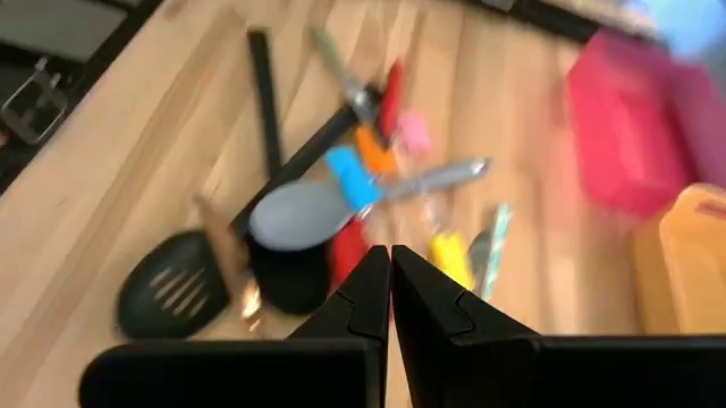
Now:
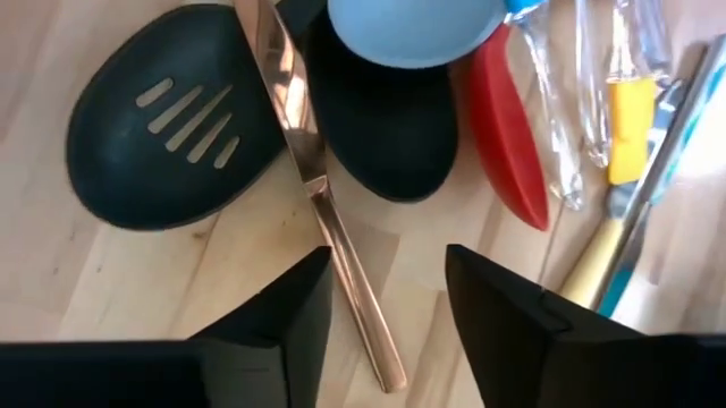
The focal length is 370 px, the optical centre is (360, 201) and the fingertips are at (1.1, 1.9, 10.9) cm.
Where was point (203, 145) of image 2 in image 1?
[184, 304]
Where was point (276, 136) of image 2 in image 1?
[223, 293]
